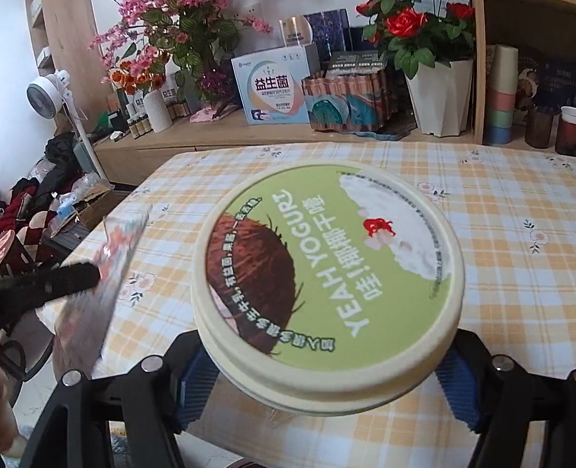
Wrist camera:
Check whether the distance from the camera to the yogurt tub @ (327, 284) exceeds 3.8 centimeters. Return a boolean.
True
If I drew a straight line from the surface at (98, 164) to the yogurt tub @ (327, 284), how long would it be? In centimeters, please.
199.7 centimeters
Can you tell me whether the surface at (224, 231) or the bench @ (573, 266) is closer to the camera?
The surface at (224, 231)
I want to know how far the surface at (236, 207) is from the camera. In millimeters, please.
96 millimeters
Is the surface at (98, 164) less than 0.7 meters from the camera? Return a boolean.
False
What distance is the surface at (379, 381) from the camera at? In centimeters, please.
6.2 centimeters
